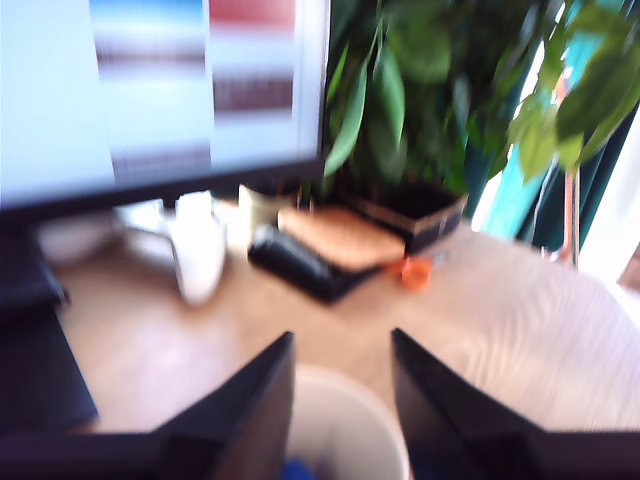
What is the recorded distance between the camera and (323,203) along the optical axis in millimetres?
495

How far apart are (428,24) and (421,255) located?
0.231 metres

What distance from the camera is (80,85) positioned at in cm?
21.6

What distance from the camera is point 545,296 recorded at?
0.450 m

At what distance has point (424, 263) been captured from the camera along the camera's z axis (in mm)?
457

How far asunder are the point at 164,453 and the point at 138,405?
255 mm

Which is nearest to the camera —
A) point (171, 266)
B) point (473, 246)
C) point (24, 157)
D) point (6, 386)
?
point (24, 157)

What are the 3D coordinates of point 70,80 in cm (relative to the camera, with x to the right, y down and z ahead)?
(-11.8, -7.4, 21.2)

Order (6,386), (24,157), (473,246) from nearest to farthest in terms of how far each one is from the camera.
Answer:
(24,157) → (6,386) → (473,246)

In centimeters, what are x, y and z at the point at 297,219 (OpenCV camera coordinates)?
(-2.5, -1.9, 44.2)

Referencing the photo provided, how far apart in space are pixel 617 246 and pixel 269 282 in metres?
1.232

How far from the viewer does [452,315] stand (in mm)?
403

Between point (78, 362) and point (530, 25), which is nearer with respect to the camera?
point (78, 362)

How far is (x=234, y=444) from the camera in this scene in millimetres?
81

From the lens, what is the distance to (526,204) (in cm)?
124.3

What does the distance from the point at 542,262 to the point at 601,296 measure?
0.233 ft

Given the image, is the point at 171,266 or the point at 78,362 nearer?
the point at 78,362

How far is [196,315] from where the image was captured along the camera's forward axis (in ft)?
1.180

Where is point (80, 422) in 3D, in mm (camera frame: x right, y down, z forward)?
(-138, 104, 258)

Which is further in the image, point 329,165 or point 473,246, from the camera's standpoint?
point 473,246

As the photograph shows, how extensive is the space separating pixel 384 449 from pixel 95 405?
0.179 metres

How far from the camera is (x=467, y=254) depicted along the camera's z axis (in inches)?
20.18

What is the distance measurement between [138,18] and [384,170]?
0.245m
